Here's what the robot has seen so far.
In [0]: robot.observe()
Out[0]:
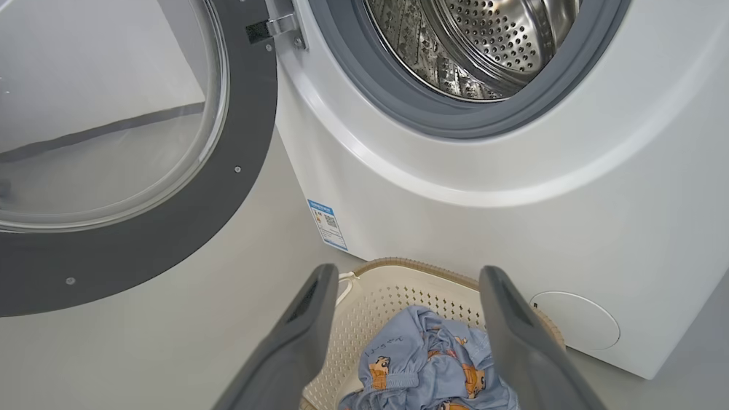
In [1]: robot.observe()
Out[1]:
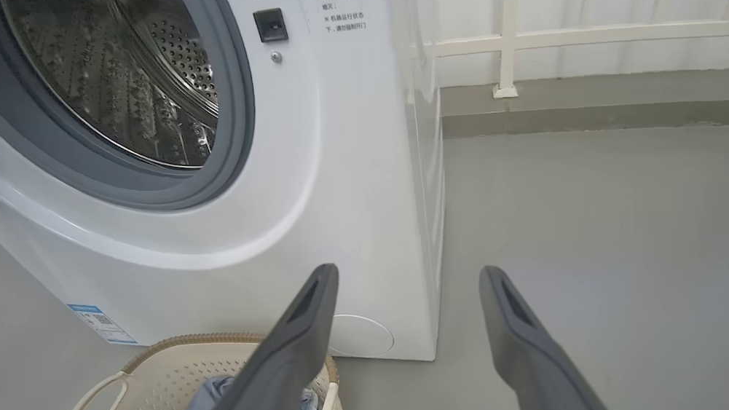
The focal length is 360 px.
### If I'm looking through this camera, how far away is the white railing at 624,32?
0.874 m.

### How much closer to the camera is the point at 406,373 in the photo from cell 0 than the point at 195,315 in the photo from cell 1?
0.122 m.

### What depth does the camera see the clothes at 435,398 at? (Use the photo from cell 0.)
0.381 m.

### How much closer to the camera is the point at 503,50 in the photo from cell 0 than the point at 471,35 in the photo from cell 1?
0.416 m.

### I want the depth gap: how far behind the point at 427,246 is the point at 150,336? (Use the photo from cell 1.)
0.185 m.

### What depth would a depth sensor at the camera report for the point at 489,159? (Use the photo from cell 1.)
0.912 m.

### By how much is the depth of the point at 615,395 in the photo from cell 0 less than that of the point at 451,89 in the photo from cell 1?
0.727 m.

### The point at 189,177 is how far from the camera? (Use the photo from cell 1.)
0.396 m.

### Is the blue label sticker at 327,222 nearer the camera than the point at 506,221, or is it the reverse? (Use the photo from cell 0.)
The point at 506,221.

